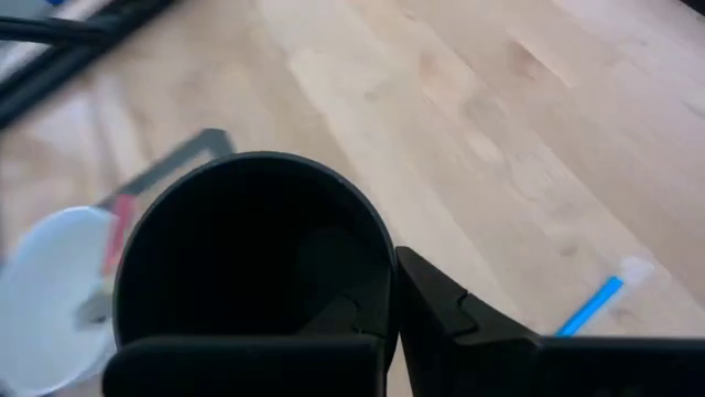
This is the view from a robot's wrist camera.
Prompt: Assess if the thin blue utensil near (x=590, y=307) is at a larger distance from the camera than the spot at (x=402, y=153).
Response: No

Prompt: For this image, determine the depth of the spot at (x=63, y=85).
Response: 50.2 centimeters

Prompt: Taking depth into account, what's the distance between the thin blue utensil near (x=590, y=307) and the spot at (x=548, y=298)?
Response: 2.6 centimeters

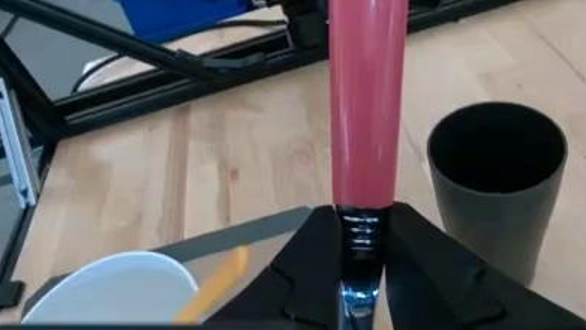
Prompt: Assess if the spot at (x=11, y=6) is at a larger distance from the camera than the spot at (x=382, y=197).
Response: Yes

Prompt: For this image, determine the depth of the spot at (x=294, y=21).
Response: 58.4 centimeters

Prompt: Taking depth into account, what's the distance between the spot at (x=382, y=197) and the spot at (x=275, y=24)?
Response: 61.9 centimeters

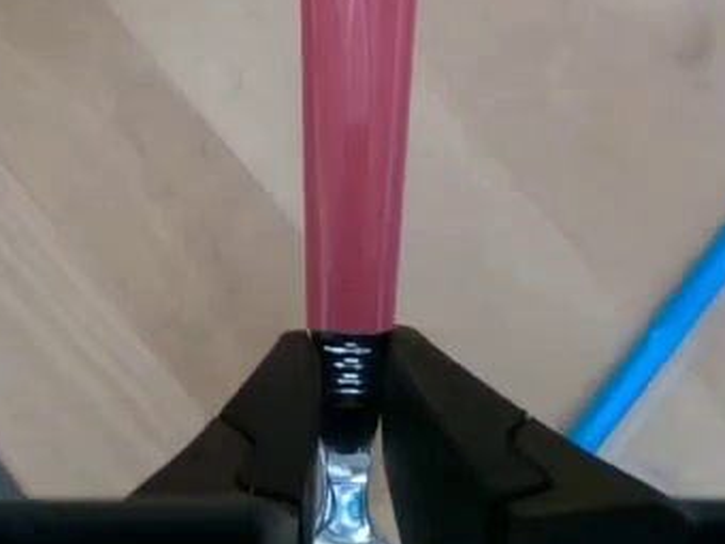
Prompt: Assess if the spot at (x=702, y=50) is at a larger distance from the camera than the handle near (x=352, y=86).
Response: Yes

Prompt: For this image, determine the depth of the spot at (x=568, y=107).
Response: 17.4 centimeters

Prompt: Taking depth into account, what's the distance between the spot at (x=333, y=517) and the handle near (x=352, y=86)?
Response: 6.3 centimeters

